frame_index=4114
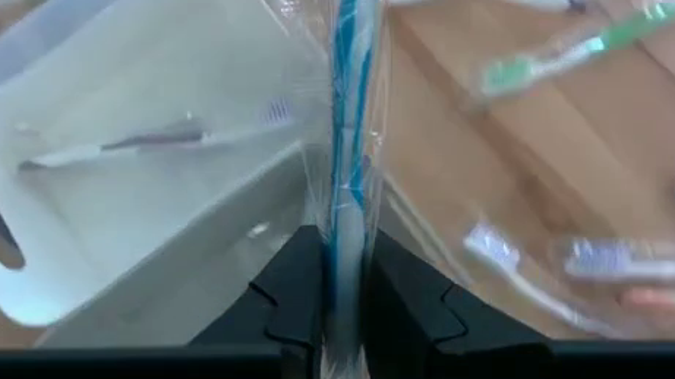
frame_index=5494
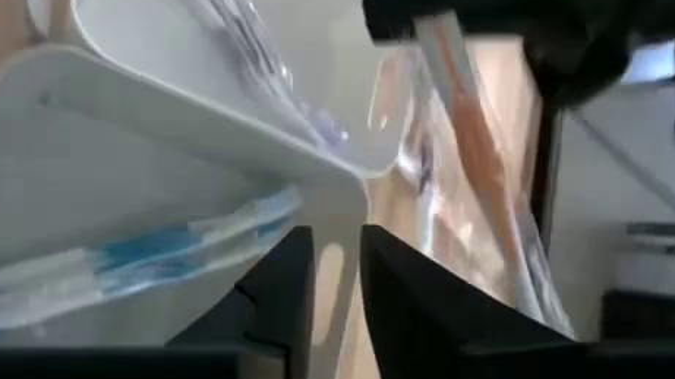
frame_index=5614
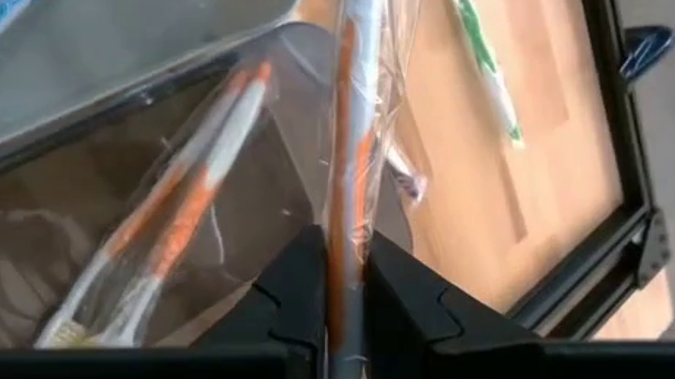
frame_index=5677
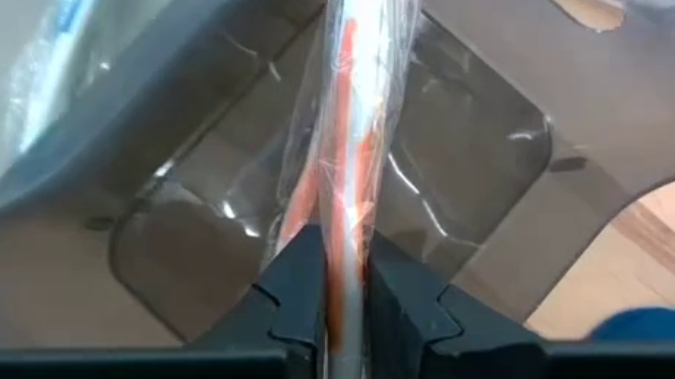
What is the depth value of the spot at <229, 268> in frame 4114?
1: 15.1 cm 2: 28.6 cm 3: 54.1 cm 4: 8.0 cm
2

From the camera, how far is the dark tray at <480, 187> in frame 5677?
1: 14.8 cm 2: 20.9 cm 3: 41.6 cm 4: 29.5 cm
2

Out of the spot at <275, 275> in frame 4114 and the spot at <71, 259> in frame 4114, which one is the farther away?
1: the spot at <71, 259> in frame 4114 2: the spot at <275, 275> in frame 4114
1

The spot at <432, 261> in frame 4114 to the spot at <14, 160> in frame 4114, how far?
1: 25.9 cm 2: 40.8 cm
1

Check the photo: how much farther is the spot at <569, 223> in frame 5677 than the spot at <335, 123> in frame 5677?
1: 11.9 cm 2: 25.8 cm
1

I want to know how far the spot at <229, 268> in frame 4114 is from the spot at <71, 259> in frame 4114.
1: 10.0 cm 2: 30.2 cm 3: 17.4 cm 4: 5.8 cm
1

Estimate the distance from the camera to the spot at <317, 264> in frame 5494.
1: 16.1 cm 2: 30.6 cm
2

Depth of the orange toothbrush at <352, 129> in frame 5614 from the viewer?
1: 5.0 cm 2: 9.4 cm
2

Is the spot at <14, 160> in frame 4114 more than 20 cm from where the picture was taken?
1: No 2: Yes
2

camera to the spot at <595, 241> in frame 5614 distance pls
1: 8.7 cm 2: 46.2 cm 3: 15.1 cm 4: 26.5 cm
2

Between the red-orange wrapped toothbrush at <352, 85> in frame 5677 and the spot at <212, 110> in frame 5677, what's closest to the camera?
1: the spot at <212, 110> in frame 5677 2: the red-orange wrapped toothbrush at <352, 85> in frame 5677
2

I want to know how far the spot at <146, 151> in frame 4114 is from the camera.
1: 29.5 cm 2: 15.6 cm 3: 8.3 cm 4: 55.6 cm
1

